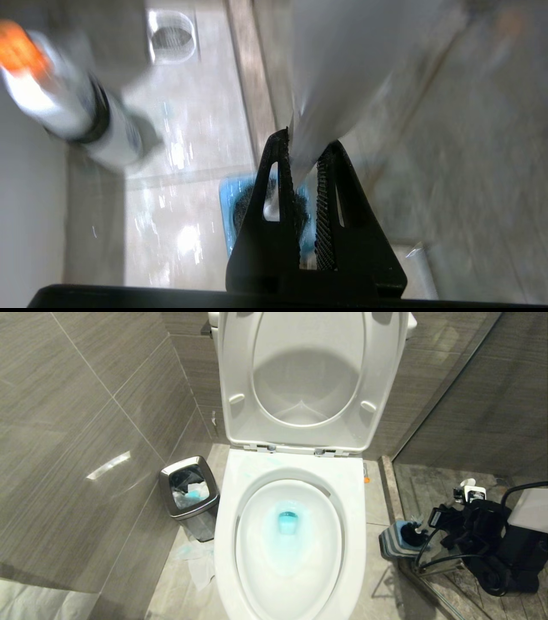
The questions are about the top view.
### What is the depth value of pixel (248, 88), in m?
Roughly 0.497 m.

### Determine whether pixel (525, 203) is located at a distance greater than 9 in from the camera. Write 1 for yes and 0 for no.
1

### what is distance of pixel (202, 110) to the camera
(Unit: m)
Roughly 0.513 m.

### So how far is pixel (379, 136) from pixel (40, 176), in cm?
~56.6 cm

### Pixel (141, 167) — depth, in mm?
Somewhere near 466 mm.

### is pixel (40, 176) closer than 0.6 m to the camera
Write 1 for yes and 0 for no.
1

